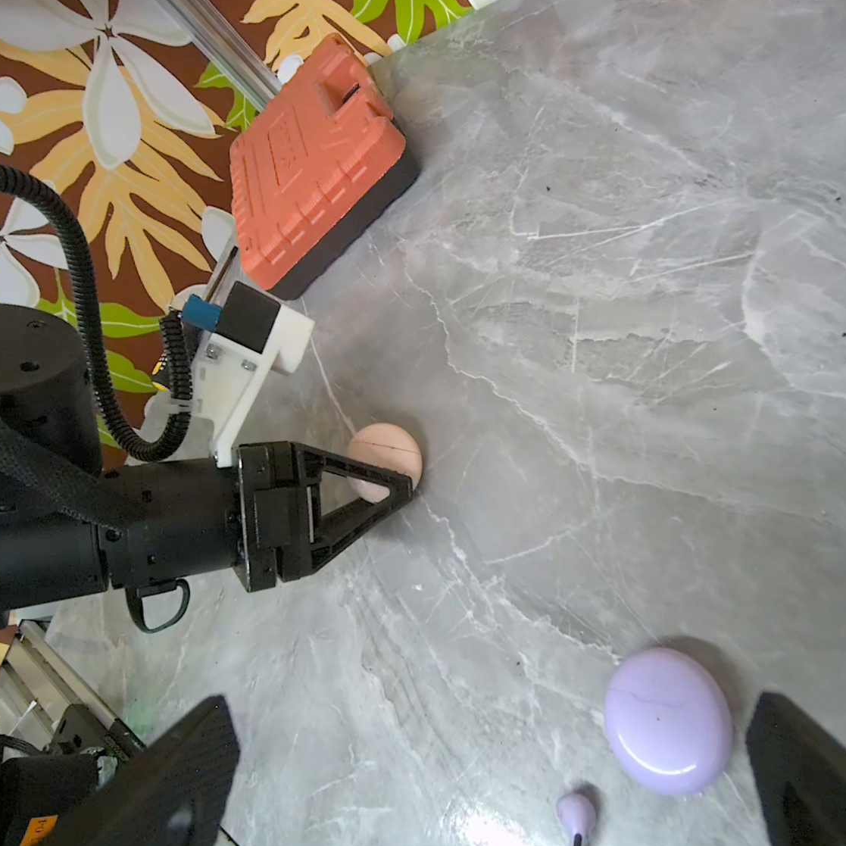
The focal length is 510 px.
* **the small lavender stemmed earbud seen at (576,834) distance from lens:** 209mm.
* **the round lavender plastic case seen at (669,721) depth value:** 198mm.
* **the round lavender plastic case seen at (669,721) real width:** 48mm.
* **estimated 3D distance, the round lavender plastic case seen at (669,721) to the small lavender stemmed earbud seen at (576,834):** 60mm.
